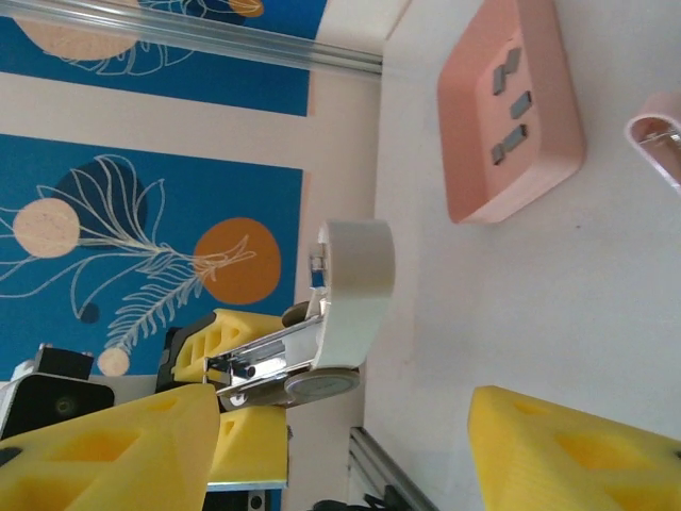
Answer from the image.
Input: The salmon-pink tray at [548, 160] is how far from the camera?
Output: The distance from the camera to the salmon-pink tray at [548, 160] is 28.4 centimetres.
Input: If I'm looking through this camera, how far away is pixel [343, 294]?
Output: Seen from the camera, pixel [343, 294] lies at a depth of 9.3 centimetres.
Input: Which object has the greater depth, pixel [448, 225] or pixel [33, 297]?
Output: When pixel [448, 225] and pixel [33, 297] are compared by camera distance, the farther is pixel [33, 297].
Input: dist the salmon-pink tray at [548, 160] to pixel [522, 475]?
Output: The estimated distance from pixel [522, 475] to the salmon-pink tray at [548, 160] is 26.3 centimetres.
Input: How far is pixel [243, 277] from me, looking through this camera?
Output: The z-distance from the camera to pixel [243, 277] is 77.7 centimetres.
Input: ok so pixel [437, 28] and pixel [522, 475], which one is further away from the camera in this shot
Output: Between pixel [437, 28] and pixel [522, 475], the object deeper in the scene is pixel [437, 28].
